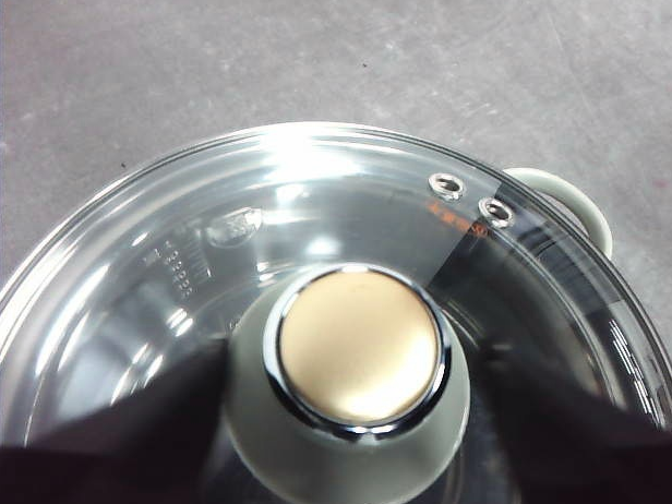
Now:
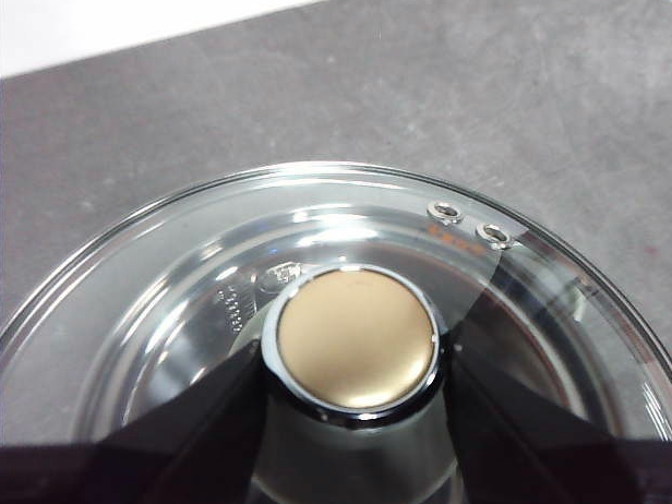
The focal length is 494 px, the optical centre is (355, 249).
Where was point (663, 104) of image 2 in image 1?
[669, 19]
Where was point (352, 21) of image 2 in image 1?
out of view
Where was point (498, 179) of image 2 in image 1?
[490, 106]
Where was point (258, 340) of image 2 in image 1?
moved
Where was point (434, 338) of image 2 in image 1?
moved
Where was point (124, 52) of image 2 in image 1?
out of view
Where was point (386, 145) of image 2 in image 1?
[362, 68]
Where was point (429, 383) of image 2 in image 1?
moved
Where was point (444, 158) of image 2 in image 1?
[429, 83]
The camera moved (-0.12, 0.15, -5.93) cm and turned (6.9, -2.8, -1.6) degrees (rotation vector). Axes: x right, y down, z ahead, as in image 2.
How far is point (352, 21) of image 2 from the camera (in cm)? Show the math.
In image 1: out of view, so can't triangulate
Depth ≈ 65.8 cm
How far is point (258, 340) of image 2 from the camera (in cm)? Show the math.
In image 1: it moved, so can't triangulate
Depth ≈ 12.4 cm
